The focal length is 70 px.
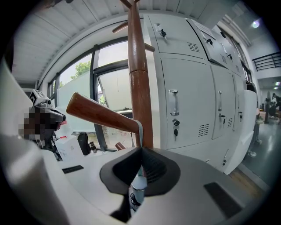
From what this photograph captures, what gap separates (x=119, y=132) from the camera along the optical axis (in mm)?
1309

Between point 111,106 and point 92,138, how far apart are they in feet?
2.631

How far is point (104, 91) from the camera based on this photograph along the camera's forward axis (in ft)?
3.945

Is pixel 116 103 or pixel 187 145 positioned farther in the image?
pixel 116 103

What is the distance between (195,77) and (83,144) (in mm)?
1748

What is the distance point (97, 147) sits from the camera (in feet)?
3.640

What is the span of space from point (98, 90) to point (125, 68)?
2.127 feet

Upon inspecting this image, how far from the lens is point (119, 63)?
0.908 m

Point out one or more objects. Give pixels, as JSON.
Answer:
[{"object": "folded umbrella", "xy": [137, 189]}]

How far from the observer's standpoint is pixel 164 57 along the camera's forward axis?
23.6 centimetres

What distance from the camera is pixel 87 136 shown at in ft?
3.854

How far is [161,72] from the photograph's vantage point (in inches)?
9.67

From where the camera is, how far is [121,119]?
91mm

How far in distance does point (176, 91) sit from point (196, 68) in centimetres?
17.7

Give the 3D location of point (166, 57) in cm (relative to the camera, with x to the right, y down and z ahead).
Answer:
(11.3, -24.7, 23.5)

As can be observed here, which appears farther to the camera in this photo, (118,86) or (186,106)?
(118,86)

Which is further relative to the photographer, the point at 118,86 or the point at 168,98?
the point at 118,86

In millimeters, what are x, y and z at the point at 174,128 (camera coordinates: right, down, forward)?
(148, 70, 270)
